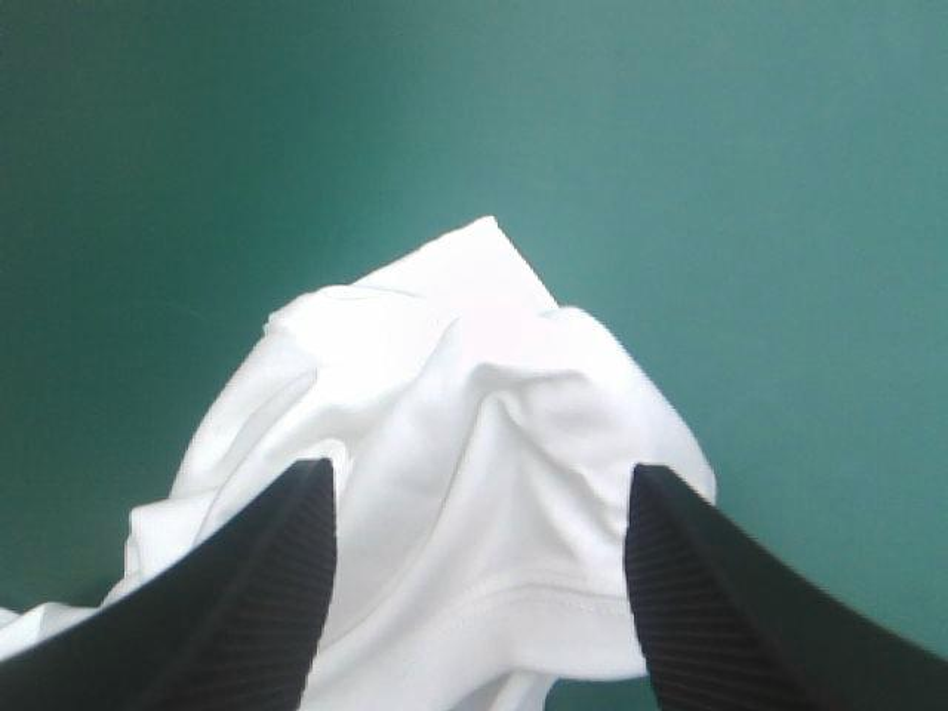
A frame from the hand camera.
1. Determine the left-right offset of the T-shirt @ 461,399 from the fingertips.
Just about 0.4 centimetres left.
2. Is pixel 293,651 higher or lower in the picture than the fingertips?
In the picture, pixel 293,651 appears lower than the fingertips.
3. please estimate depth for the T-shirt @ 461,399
About 16.8 centimetres.
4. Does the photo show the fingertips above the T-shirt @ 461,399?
No.
